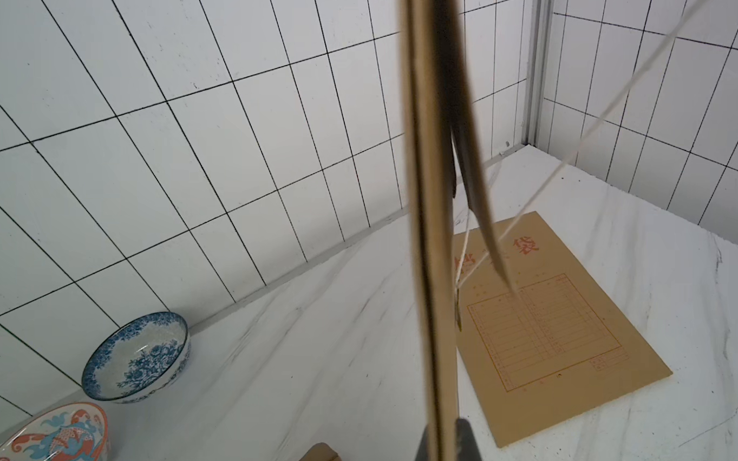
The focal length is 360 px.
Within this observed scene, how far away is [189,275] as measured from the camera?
0.598 m

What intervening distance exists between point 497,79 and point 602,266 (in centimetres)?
40.4

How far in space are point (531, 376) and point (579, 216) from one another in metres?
0.324

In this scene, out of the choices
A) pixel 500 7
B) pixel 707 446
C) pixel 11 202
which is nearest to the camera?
pixel 707 446

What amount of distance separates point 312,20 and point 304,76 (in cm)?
6.8

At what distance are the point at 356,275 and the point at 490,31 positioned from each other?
482 mm

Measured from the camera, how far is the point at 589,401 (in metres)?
0.392

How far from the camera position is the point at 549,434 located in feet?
1.247

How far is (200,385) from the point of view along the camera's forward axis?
0.518m

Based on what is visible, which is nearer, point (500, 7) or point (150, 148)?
point (150, 148)

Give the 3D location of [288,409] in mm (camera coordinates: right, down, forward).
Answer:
(-91, 205, 468)

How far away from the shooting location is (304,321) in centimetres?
56.0

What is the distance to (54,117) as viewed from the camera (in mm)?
444

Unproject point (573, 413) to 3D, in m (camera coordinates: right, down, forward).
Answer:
(0.239, 0.199, 0.387)

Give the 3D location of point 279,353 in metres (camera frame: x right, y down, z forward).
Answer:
(-0.116, 0.158, 0.530)

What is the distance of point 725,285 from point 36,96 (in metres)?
0.875

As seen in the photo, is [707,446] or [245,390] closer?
[707,446]

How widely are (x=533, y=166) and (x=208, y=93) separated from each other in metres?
0.609

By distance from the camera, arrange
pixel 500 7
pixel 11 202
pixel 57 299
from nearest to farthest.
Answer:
pixel 11 202 → pixel 57 299 → pixel 500 7

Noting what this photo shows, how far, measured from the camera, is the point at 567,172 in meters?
0.705

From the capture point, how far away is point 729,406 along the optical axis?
35.2 cm

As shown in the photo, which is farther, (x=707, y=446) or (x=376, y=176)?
(x=376, y=176)

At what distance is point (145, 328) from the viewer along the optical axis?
0.566m
